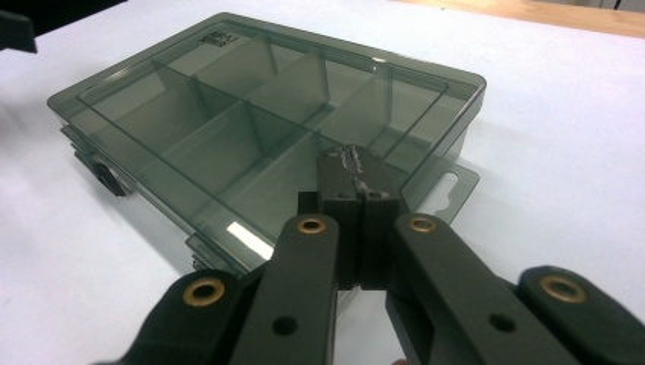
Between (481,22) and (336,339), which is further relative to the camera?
(481,22)

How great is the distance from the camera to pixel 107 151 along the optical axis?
0.155 metres

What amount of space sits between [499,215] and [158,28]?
39.9cm

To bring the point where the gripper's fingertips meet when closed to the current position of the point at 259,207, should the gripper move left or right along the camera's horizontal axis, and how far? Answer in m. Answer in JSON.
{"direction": "left", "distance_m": 0.034}

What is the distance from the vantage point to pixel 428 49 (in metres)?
0.264

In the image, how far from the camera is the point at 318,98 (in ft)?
0.703

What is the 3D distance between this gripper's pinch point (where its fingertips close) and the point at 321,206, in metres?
0.030

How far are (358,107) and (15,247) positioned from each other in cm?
19.8

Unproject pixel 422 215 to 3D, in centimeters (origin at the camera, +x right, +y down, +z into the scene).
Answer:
(2.4, 0.8, 8.0)

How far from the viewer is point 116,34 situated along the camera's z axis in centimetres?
38.3

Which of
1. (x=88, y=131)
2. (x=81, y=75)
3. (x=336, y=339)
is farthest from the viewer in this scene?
(x=81, y=75)

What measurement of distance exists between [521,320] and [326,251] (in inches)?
1.36

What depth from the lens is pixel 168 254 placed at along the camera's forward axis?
0.162 m

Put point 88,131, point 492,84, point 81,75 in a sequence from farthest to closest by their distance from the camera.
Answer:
point 81,75 → point 492,84 → point 88,131

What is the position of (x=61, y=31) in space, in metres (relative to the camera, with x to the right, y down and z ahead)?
(-0.332, -0.193, 0.418)

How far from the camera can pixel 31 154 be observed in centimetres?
23.6

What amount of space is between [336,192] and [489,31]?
10.37 inches

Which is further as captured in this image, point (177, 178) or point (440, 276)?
point (177, 178)

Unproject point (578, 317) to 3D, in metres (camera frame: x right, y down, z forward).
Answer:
(0.041, 0.021, 0.052)

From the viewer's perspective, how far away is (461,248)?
0.068 metres

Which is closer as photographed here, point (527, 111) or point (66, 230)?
point (66, 230)

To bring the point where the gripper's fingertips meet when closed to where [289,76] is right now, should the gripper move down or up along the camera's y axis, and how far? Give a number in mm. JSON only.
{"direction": "up", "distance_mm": 67}

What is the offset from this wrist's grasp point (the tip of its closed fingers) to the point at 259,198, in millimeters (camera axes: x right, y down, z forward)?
(-34, 0, 20)

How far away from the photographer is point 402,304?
80 mm

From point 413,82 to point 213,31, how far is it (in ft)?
0.510

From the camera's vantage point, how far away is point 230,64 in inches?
8.28

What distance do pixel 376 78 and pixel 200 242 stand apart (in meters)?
0.119
